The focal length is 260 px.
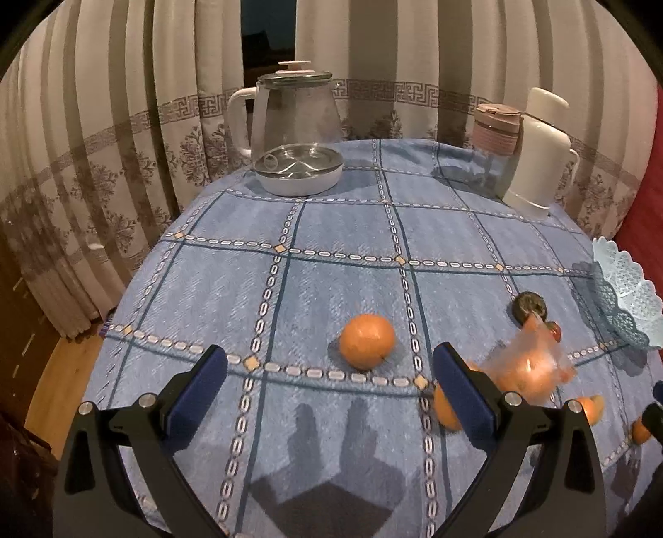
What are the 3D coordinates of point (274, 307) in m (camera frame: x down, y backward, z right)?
(0.030, -0.213, -0.047)

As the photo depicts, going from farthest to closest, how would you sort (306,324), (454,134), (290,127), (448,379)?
(454,134), (290,127), (306,324), (448,379)

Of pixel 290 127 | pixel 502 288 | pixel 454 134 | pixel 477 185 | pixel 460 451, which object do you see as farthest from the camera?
pixel 454 134

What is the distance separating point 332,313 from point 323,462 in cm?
12.2

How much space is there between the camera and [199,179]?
1.573ft

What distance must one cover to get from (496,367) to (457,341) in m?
0.05

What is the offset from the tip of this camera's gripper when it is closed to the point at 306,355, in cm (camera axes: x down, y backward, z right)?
(2.7, -5.4, -1.7)

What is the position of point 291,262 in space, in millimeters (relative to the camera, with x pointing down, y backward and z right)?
(-10, -255, -38)

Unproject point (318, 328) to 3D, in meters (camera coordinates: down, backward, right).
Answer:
(0.045, -0.202, -0.008)

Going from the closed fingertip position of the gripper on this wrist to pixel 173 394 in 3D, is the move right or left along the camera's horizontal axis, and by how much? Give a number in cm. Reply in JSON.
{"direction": "left", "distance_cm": 5.1}

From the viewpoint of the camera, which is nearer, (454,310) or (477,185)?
(454,310)

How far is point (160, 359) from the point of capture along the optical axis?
0.539 feet

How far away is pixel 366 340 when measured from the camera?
16.2cm

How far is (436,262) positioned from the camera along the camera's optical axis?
10.20 inches

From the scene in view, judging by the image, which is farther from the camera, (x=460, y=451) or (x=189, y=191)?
(x=189, y=191)

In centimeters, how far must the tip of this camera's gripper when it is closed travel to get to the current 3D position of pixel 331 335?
6.9

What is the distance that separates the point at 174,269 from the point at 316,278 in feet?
0.49

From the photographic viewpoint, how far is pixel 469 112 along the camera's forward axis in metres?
0.42

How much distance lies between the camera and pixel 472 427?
0.07m

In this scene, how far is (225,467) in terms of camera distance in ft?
0.39

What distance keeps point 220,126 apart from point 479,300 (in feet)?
1.88

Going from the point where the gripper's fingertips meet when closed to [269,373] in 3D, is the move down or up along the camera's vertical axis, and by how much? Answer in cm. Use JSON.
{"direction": "down", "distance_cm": 3.9}

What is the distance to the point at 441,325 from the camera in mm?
204

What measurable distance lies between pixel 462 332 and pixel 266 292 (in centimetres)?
17.8

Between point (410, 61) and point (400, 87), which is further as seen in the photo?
point (400, 87)

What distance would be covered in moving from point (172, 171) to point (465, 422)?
66.4cm

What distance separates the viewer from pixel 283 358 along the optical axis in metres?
0.18
